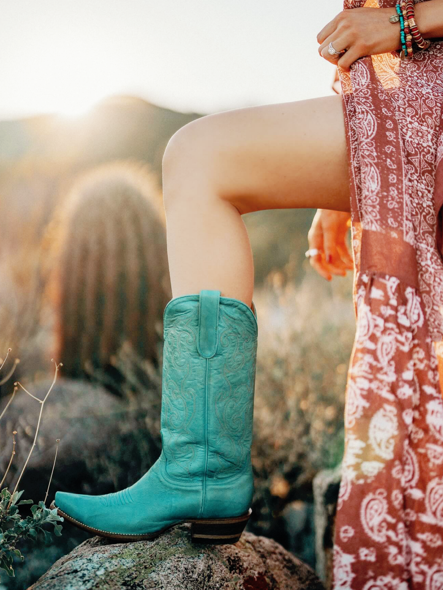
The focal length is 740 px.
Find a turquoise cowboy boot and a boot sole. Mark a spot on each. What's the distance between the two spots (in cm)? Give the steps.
Turquoise cowboy boot: pixel (191, 433), depth ≈ 113.3 cm
Boot sole: pixel (198, 529), depth ≈ 114.3 cm
Offset across the image ≈ 15.0 cm
Depth offset = 114.3 - 113.3 = 1.0 cm
Distance = √(offset across the image² + depth offset²) = √(15.0² + 1.0²) = 15.0 cm
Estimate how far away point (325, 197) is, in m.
1.135
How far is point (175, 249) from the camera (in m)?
1.127
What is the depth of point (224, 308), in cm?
112.4
